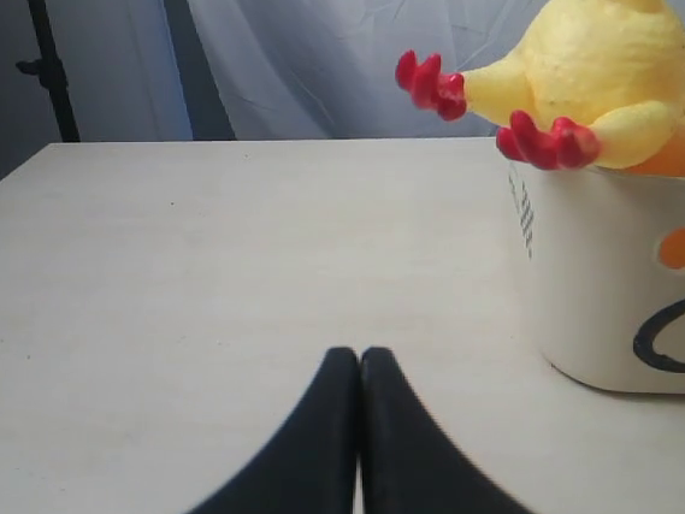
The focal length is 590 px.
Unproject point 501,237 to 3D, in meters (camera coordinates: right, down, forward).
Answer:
(0.135, -0.016, 0.502)

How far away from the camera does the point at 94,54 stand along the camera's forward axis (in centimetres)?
102.5

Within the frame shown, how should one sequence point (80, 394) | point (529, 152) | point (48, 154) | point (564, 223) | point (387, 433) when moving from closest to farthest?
point (387, 433) < point (529, 152) < point (564, 223) < point (80, 394) < point (48, 154)

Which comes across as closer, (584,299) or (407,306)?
(584,299)

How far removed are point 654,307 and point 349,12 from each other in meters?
0.609

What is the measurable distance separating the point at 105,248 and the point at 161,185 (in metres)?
0.121

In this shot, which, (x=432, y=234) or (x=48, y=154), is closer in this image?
(x=432, y=234)

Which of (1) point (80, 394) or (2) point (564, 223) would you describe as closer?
(2) point (564, 223)

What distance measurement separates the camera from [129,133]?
1.108 meters

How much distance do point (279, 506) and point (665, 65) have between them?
9.78 inches

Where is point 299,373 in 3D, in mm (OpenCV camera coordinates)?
(-28, 74, 383)

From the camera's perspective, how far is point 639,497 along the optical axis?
29.9 centimetres

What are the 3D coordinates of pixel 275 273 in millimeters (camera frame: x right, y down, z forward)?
(-54, 13, 477)

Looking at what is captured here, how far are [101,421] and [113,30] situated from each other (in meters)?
0.836

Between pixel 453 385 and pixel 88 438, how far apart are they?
0.215 m

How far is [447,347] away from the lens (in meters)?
0.395

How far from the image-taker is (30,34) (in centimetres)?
93.9

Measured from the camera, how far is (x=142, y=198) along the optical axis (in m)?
0.600

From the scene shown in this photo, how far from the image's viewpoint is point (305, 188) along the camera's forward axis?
59.8 centimetres

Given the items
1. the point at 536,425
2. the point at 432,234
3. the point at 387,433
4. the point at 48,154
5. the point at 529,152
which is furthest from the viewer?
the point at 48,154

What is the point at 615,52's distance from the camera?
241 millimetres

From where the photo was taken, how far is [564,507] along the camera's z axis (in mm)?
297

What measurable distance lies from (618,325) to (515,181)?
5.49 inches
